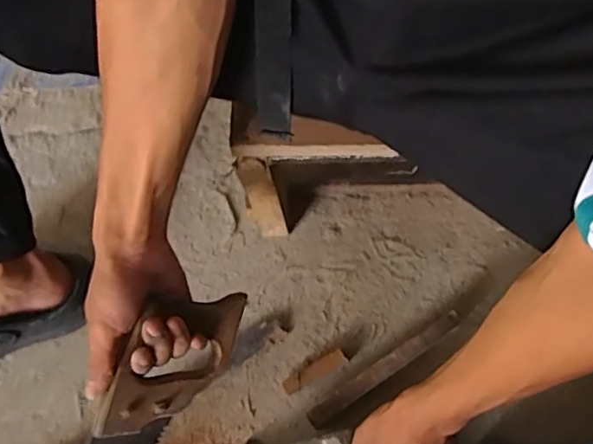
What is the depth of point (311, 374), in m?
0.67
